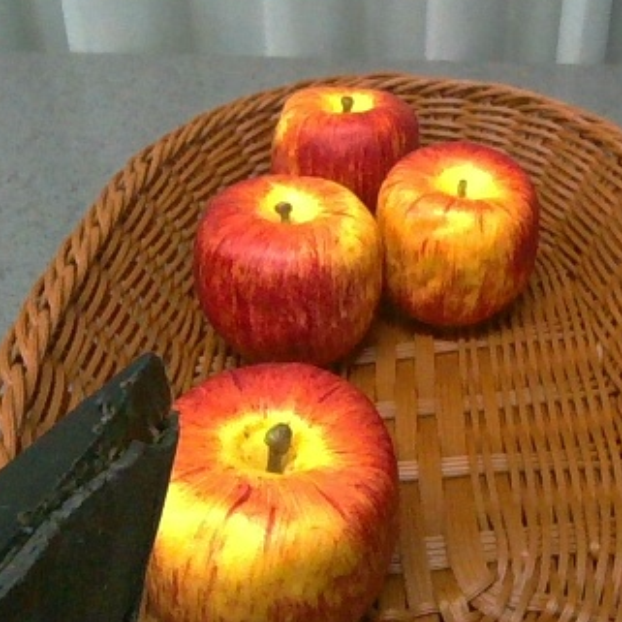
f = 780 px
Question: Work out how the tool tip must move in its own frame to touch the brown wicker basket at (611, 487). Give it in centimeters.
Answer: 6 centimeters right, 14 centimeters down, 9 centimeters forward

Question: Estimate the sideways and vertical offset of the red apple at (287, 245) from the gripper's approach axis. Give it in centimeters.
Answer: 5 centimeters left, 8 centimeters down

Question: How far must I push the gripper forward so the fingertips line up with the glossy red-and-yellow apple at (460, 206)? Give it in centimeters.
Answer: about 17 centimeters

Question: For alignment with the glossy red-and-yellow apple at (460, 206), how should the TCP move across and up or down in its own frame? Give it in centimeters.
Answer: 1 centimeter right, 8 centimeters down

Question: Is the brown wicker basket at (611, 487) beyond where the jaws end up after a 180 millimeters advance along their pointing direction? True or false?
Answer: false

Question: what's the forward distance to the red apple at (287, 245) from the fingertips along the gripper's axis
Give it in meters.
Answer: about 0.14 meters

